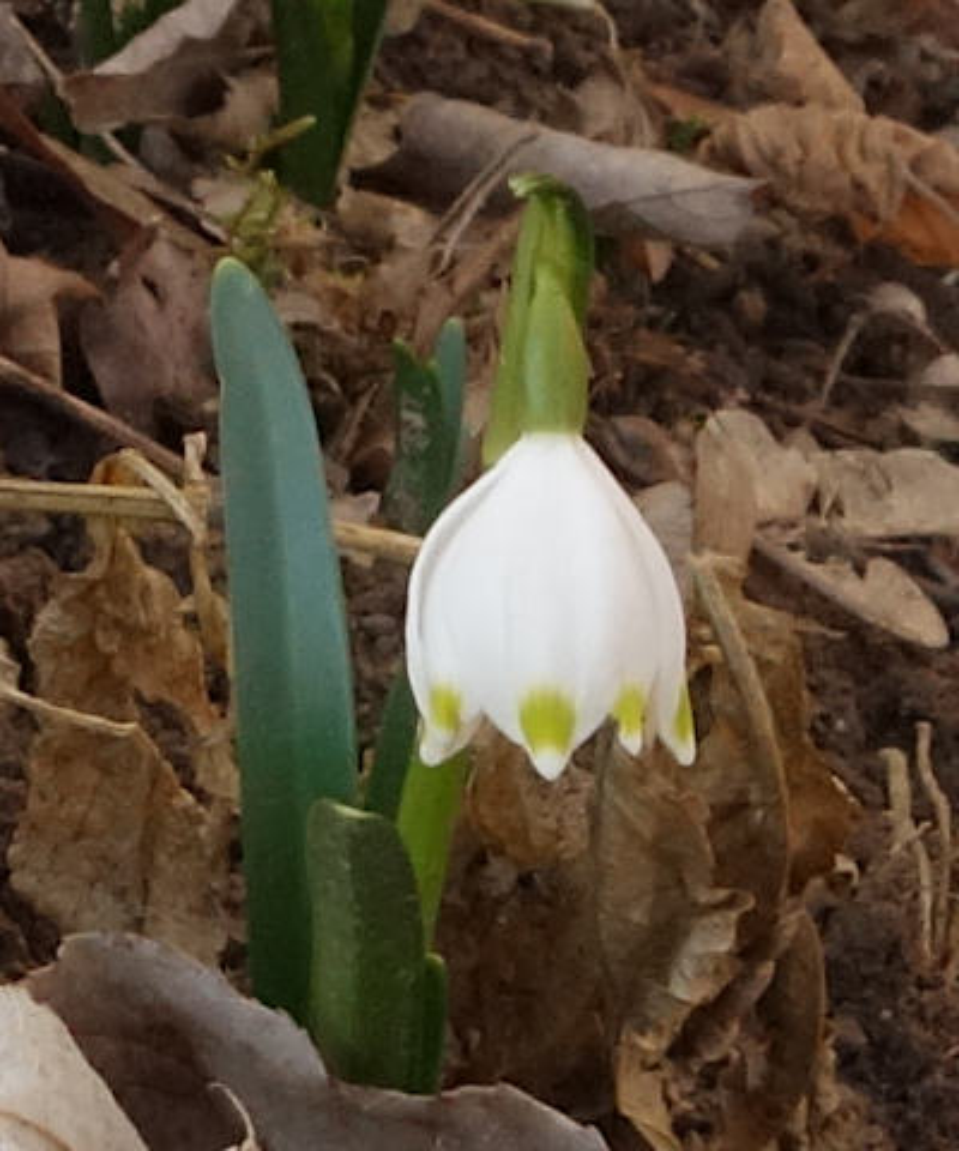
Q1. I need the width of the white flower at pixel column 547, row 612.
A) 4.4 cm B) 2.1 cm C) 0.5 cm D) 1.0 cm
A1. B)

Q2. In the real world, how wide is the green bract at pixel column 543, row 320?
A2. 0.5 cm

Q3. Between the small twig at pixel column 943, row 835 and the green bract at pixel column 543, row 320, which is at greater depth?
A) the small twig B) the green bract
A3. A)

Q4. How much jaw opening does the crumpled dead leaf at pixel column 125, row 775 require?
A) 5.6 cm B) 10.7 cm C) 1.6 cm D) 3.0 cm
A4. C)

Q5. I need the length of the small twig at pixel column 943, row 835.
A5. 2.1 cm

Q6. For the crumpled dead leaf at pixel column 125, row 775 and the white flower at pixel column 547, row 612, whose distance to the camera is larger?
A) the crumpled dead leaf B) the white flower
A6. A)

